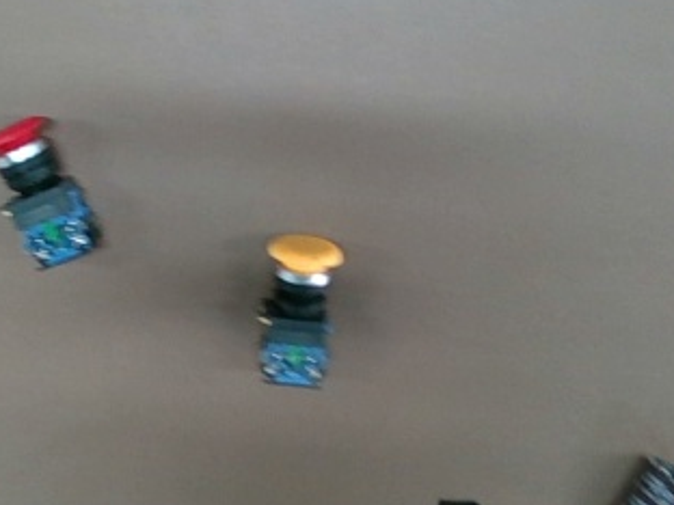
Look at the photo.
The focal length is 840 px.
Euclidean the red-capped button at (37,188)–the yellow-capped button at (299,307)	6 in
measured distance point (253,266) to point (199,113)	4 in
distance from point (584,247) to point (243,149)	8 in
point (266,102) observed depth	18 in
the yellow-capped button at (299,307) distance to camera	18 in
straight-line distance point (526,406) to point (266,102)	9 in
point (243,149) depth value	18 in
